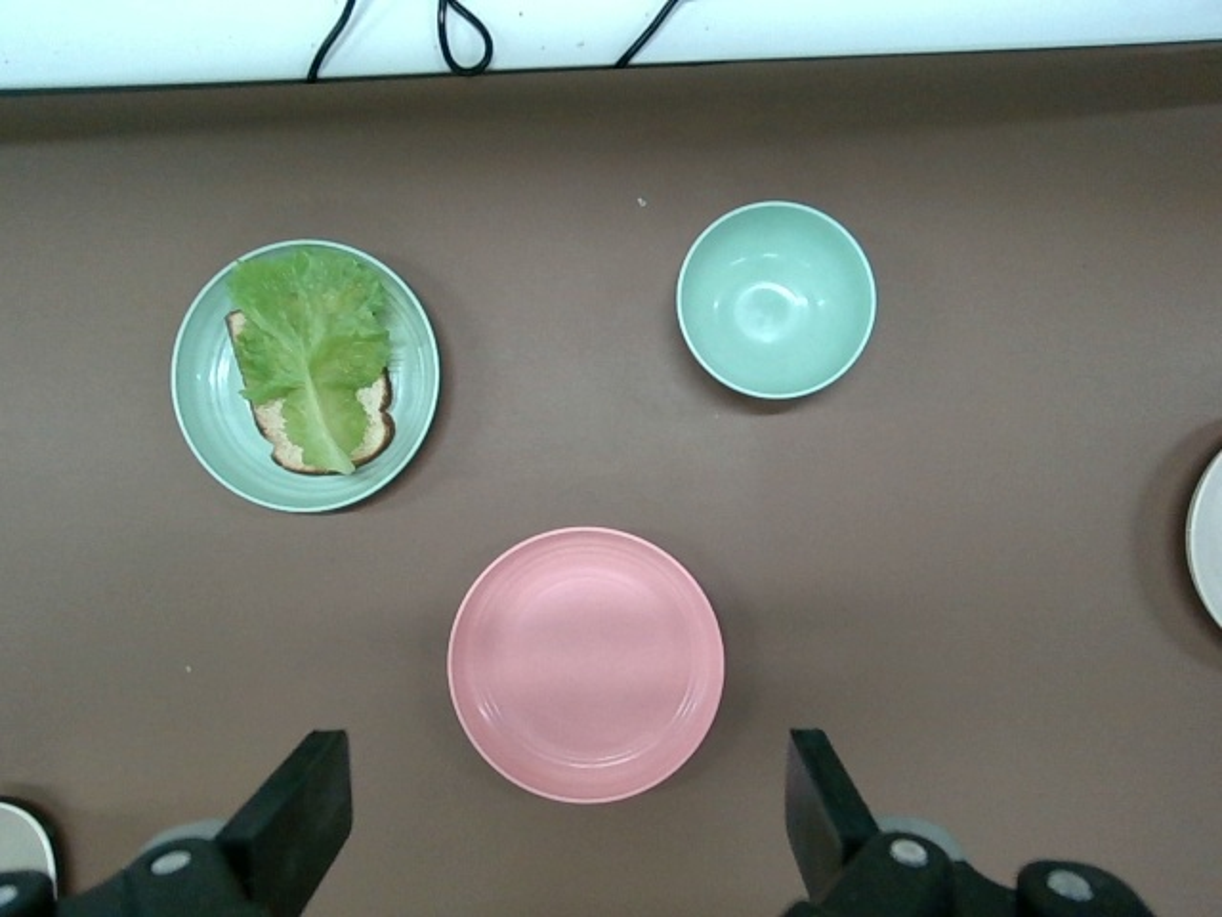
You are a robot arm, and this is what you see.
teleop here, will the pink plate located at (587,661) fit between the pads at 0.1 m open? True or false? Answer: false
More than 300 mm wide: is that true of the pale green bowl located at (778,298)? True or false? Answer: false
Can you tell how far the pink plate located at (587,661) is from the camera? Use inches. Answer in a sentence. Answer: The pink plate located at (587,661) is at a depth of 21.6 in.
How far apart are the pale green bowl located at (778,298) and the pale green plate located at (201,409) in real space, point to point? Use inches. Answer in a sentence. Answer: distance from the pale green bowl located at (778,298) to the pale green plate located at (201,409) is roughly 17.2 in
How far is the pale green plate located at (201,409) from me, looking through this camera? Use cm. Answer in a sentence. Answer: The z-distance from the camera to the pale green plate located at (201,409) is 54.6 cm.
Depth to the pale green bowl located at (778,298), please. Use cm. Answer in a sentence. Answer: The estimated depth of the pale green bowl located at (778,298) from the camera is 54.8 cm.
